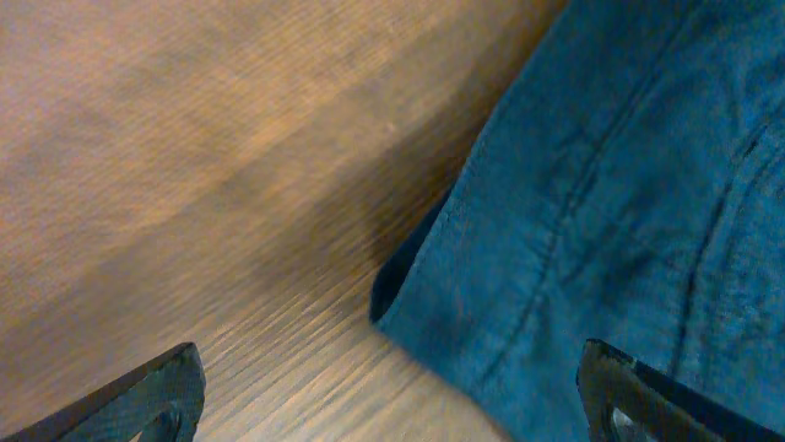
In this wrist-cam shot, is the fabric at pixel (601, 235) on the left or the right side of the fingers?
1: left 2: right
2: right
How far ahead of your fingertips is the fabric at pixel (601, 235), counting only the way the gripper faces?
1: 4.6 inches 2: 2.7 inches
2: 2.7 inches
